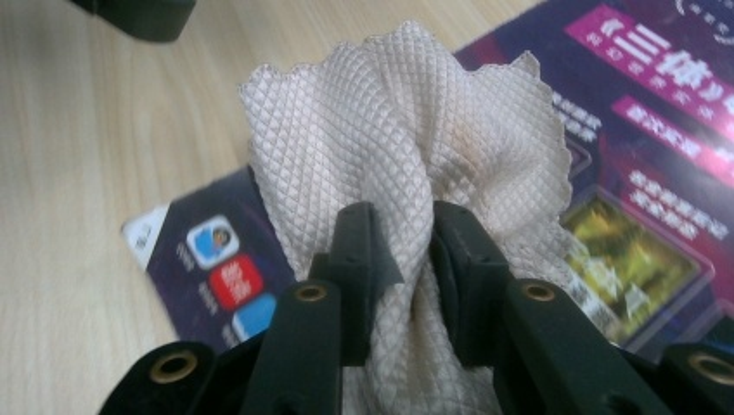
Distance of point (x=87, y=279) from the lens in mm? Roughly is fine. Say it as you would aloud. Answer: One hundred twenty millimetres
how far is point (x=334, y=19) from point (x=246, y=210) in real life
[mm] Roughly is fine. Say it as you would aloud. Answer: One hundred two millimetres
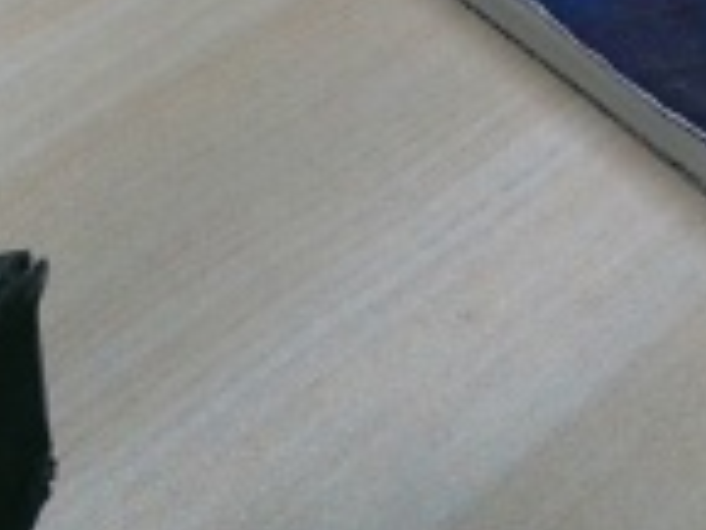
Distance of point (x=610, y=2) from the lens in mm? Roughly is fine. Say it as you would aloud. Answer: One hundred sixty millimetres
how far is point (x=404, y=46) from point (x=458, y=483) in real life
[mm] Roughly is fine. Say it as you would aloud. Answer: Seventy-one millimetres
